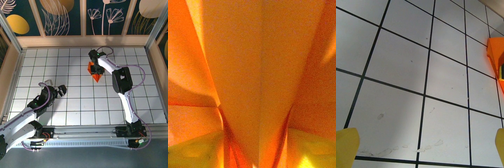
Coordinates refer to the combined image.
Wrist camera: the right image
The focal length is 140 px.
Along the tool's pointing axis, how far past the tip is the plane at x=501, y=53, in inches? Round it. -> 12 inches forward.
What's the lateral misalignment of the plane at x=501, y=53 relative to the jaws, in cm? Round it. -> 20 centimeters to the right, roughly.
